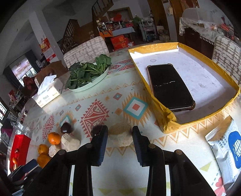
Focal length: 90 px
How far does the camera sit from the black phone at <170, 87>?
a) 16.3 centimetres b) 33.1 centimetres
a
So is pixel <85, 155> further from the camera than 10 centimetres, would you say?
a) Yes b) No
b
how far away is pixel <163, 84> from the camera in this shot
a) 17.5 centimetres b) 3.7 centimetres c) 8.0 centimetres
a
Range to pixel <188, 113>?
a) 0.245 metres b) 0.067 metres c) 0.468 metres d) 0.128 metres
d
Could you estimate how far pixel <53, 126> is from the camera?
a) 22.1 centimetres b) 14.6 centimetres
a
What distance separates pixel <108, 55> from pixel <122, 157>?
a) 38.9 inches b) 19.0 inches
b
